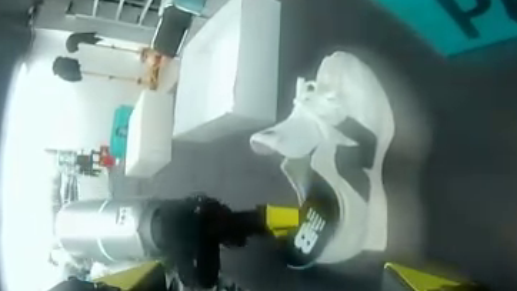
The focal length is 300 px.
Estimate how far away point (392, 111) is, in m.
0.381
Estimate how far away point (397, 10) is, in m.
0.242
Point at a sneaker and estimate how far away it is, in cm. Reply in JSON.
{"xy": [336, 134], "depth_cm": 35.7}
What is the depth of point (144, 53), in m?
4.414
